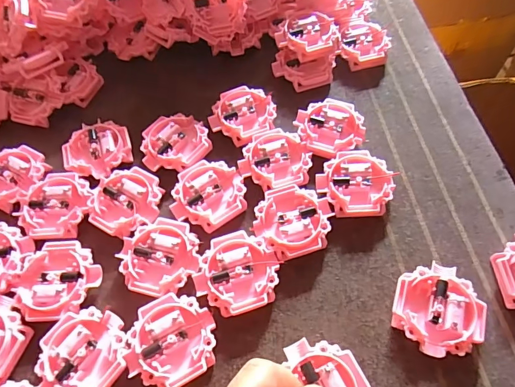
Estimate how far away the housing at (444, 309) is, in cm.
24.0
